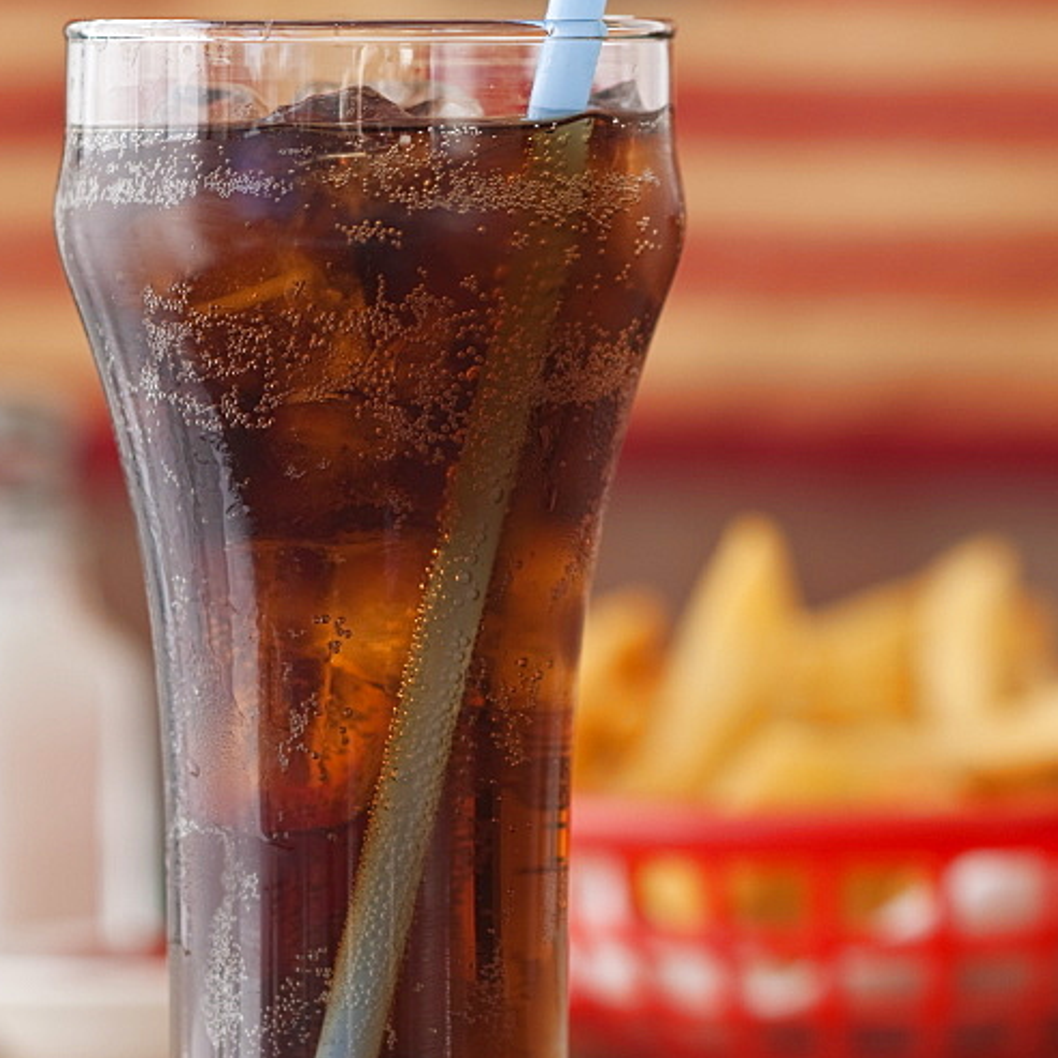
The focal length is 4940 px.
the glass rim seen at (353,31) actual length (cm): 7.0
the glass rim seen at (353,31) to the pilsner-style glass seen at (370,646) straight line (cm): 7.1
